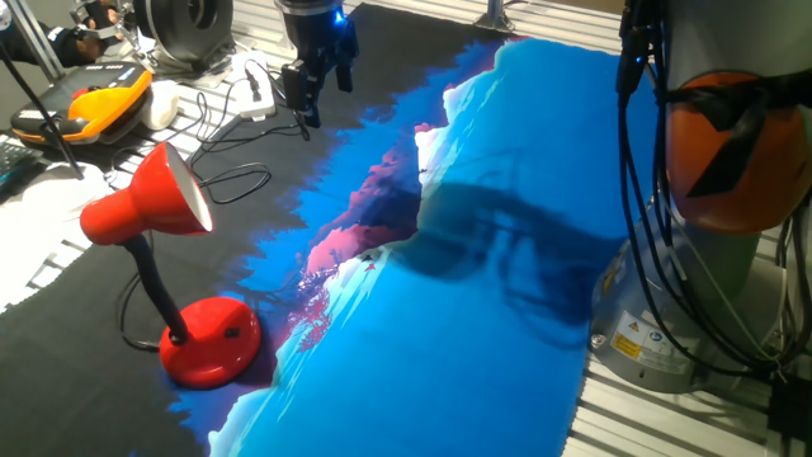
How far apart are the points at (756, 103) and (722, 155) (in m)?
0.05
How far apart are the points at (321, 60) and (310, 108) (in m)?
0.07
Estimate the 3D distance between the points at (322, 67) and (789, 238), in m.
0.55
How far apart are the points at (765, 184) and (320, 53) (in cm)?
52.3
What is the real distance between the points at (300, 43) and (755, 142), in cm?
51.1
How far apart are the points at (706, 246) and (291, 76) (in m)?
0.50
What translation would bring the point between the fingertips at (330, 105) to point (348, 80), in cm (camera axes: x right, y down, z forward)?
2.5, -3.8, 0.8
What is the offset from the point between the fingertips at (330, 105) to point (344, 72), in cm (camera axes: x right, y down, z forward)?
2.0, -4.8, 0.1
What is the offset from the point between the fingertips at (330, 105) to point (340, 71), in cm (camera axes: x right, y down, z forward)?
1.4, -5.0, 0.3
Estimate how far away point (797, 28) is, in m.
0.44
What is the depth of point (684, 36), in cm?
48.0
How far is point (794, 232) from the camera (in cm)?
50.3
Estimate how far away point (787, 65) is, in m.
0.45
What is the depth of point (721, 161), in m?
0.48
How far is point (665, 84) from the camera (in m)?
0.51
